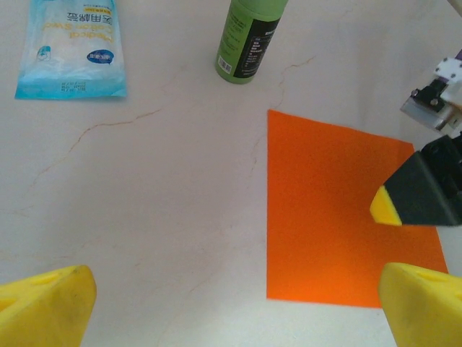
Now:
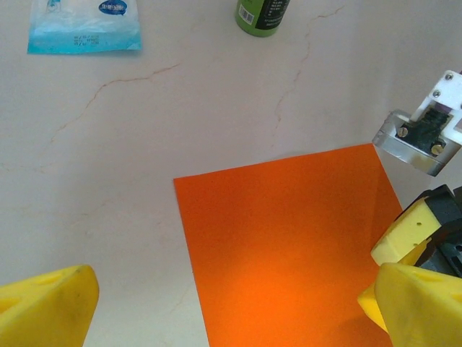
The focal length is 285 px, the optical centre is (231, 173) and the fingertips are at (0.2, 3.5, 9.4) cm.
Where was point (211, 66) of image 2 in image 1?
[192, 111]
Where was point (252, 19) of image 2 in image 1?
[230, 69]
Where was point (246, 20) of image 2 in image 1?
[225, 70]
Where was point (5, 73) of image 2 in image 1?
out of view
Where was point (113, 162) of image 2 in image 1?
[94, 204]
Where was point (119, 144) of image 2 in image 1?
[101, 186]
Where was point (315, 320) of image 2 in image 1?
out of view
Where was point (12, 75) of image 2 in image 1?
out of view
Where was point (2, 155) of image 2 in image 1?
out of view
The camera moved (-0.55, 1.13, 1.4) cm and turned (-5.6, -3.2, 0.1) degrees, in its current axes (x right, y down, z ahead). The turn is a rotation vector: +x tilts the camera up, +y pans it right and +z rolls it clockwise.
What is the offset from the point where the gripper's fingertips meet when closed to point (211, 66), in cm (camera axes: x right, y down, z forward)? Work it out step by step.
In image 1: (192, 111)
Lens distortion: small
Corrected for the turn = (192, 111) rotated by (5.6, 3.2, -0.1) degrees = (207, 82)
Disparity in y = 82 - 66 = 16 px
Pixels from centre = 82 - 173 = -91 px
Depth = (focal length * move down - pixels from centre * move ahead) / disparity = (285 * 1.13 - (-91) * 1.4) / 16 = (322.05 - (-127.4)) / 16 = 449.45 / 16 = 28.1 cm
Right of the camera = (x - centre x) * depth / focal length = (211 - 231) * 28.1 / 285 = -2.0 cm
Down from the camera = (y - centre y) * depth / focal length = (66 - 173) * 28.1 / 285 = -10.5 cm
From the fingertips = (right, down, depth) - fingertips = (-2.0, -10.5, 28.1) - (0.2, 3.5, 9.4) = (-2.2, -14.0, 18.7) cm
Would the fingertips close on that exact spot? no
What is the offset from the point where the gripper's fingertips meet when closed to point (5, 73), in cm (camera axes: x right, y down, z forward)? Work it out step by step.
In image 1: out of view, so can't triangulate
Depth: about 22.9 cm
Right of the camera: about -18.4 cm
Down from the camera: about -8.1 cm
From the fingertips = (right, down, depth) - fingertips = (-18.4, -8.1, 22.9) - (0.2, 3.5, 9.4) = (-18.6, -11.6, 13.5) cm
Would the fingertips close on that exact spot? no
